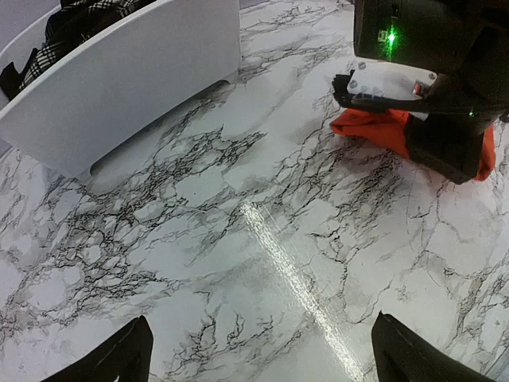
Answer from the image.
the dark cloth at (80, 19) lateral position vs fingertips: Left by 232mm.
wrist frame vert delta from the gripper axis to the dark cloth at (80, 19): Up by 194mm.
jaw tips to the dark cloth at (80, 19) forward along the tool axis: 250mm.
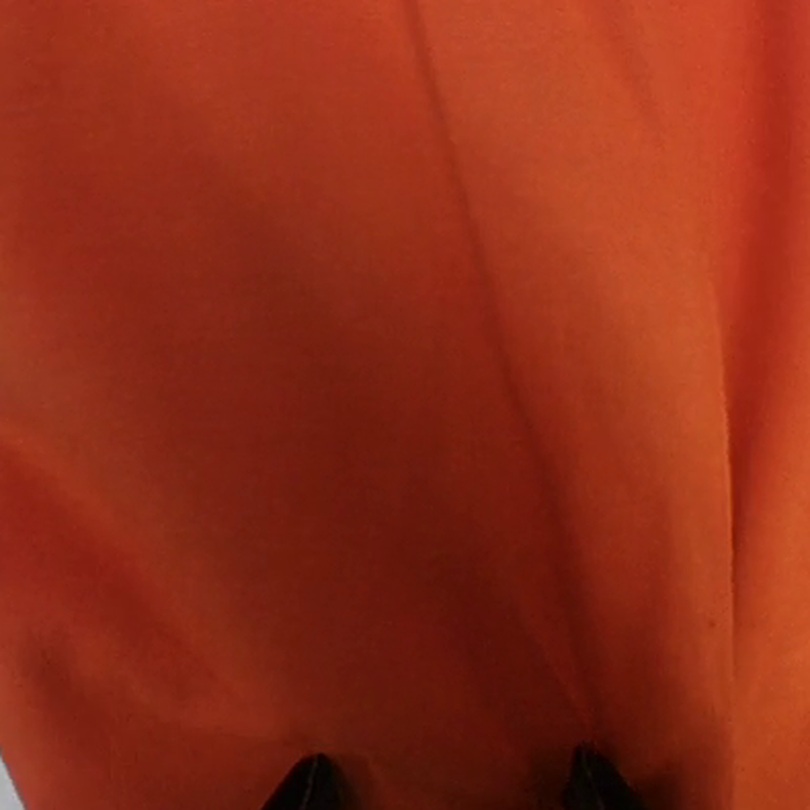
the orange cloth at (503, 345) lateral position vs fingertips: Right by 6mm.
wrist frame vert delta from the gripper axis to the orange cloth: Up by 61mm.
jaw tips to the orange cloth forward along the tool axis: 20mm.
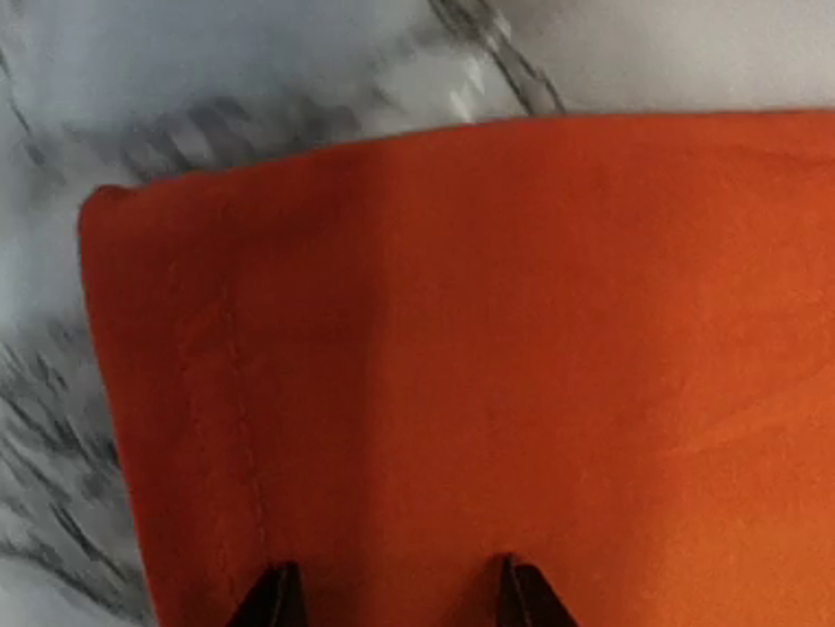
the orange cloth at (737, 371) lateral position vs fingertips: Right by 48mm.
wrist frame vert delta from the gripper axis to the orange cloth: Up by 27mm.
jaw tips to the orange cloth forward along the tool axis: 16mm.
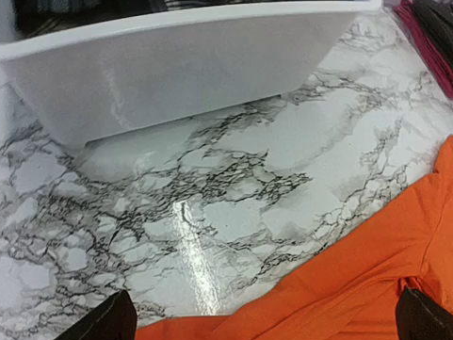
the orange cloth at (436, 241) lateral position vs fingertips: Right by 207mm.
jaw tips to the orange cloth forward along the tool axis: 194mm.
